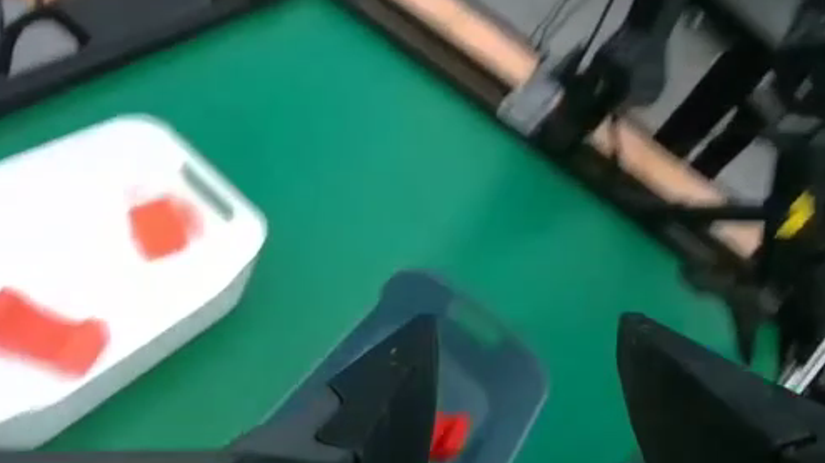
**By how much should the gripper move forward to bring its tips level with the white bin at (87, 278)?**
253 mm along the approach axis.

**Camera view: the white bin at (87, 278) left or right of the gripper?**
Left, as far as I can tell.

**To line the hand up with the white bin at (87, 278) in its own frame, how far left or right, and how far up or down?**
Go 287 mm to the left and 94 mm down.

